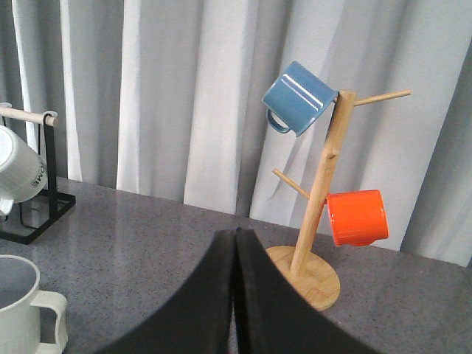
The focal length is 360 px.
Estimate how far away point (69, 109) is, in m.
0.660
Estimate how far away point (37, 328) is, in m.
0.363
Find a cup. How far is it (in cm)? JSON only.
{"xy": [299, 96], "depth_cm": 42.9}
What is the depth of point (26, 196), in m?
0.528
